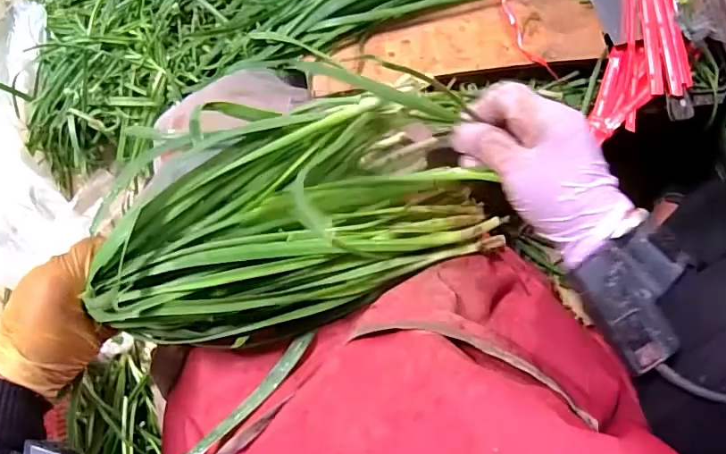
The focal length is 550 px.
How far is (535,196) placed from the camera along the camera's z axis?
0.318 meters

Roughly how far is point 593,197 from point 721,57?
0.454 m

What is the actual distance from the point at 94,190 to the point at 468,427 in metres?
0.726

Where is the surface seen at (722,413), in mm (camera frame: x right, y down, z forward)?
(222, 105, 272)

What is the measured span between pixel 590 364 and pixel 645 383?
2.14 inches

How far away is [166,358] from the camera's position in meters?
0.394

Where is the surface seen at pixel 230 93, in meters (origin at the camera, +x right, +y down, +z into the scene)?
(-0.112, -0.116, 0.453)

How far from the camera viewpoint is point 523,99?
31.9 cm

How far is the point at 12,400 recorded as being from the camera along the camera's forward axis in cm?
27.7

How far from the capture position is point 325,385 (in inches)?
10.39

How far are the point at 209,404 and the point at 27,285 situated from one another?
6.43 inches

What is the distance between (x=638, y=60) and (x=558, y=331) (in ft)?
1.252

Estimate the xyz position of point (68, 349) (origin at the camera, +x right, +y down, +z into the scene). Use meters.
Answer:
(-0.189, 0.073, 0.312)

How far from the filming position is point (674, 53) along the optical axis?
54.4cm

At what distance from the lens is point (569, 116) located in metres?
0.308

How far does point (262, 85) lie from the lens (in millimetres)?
478

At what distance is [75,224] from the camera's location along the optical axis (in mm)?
769

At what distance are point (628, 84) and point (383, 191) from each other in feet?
1.210
